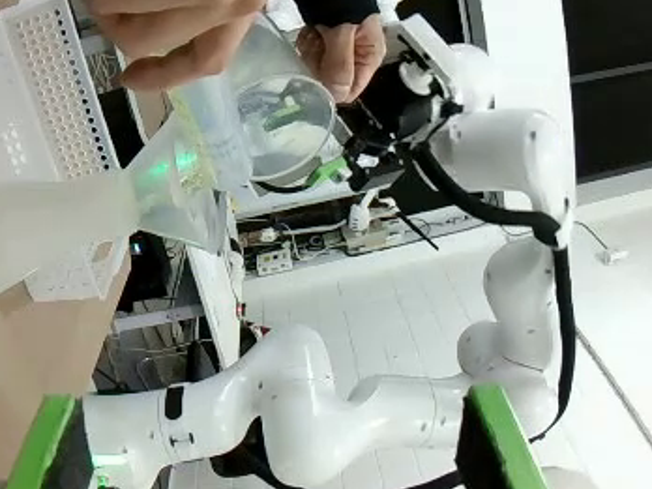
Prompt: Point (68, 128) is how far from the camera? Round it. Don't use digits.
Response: Two feet

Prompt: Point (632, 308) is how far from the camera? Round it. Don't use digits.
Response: Thirteen feet

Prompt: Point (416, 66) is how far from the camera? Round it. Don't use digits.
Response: Two feet

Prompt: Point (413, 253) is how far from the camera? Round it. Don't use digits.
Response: Seventeen feet

